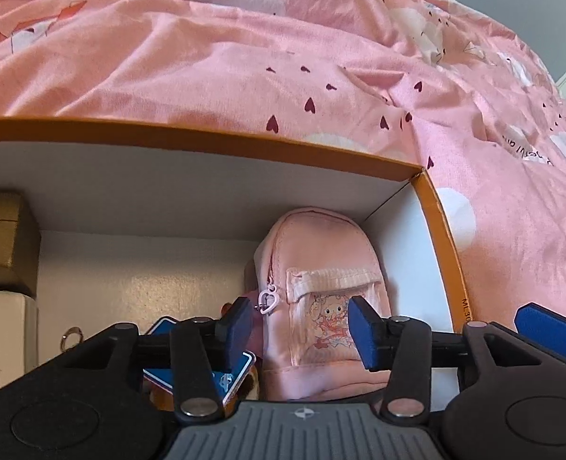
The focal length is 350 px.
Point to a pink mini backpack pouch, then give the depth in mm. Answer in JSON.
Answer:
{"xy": [326, 255], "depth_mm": 206}

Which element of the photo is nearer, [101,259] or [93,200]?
[93,200]

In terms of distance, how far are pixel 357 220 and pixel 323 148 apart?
9.3cm

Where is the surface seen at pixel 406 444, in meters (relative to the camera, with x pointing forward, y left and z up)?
(0.050, -0.021, -0.037)

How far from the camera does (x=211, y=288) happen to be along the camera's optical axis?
232 mm

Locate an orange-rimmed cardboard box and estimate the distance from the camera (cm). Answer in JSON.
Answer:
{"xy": [208, 142], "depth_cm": 15.4}

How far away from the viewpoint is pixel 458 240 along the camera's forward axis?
267mm

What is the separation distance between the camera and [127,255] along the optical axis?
220 millimetres

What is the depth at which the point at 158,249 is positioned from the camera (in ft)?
0.753

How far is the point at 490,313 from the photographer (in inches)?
9.26

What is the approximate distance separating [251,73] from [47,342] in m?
0.262

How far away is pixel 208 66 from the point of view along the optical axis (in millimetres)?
287

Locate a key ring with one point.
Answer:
[69,337]

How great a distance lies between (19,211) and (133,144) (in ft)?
0.269

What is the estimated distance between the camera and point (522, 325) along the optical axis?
15.0 cm

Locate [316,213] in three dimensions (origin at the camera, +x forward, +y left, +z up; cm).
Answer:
(22.5, -2.2, 1.1)

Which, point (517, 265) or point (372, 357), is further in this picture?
point (517, 265)

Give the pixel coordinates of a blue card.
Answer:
(166,330)

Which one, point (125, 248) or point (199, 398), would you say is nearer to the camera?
point (199, 398)

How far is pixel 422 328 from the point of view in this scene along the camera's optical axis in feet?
0.315

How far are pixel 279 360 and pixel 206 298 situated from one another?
77 millimetres
